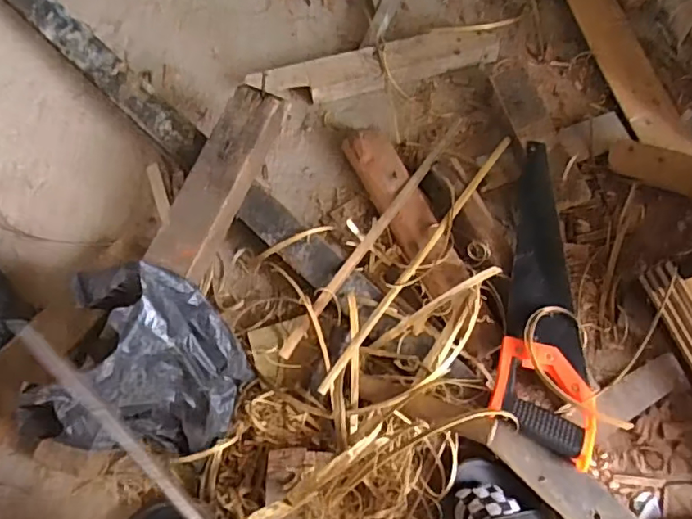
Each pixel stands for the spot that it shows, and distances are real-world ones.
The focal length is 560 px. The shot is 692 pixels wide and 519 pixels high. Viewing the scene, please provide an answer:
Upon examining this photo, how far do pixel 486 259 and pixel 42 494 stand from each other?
1.971ft

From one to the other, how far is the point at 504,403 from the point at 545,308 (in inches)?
5.21

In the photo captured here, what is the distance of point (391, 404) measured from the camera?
25.05 inches

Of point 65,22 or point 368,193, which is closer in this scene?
point 368,193

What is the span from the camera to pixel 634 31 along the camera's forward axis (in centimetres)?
93.4

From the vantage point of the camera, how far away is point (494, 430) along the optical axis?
0.603m

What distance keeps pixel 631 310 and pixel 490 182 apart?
0.267 metres

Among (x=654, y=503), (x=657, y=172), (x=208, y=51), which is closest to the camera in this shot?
(x=654, y=503)

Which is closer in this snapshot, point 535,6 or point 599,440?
point 599,440

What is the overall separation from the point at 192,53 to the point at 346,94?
273 mm

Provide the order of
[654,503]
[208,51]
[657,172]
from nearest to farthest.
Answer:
[654,503] < [657,172] < [208,51]

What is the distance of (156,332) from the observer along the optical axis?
57.3cm

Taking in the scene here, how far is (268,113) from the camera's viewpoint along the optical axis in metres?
0.756

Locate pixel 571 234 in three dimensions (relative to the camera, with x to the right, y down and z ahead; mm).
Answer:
(326, -36, 798)

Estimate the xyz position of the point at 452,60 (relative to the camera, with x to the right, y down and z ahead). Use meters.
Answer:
(0.169, -0.317, 0.887)

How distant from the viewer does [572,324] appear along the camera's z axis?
2.238ft

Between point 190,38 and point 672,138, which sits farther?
point 190,38

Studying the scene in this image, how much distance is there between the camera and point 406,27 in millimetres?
960

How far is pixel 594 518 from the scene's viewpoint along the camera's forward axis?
1.979ft

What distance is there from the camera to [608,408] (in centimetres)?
70.9

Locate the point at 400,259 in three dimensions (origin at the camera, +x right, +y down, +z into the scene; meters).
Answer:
(0.074, 0.001, 0.758)

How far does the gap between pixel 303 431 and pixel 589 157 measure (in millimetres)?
570

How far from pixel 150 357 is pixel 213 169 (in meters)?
0.266
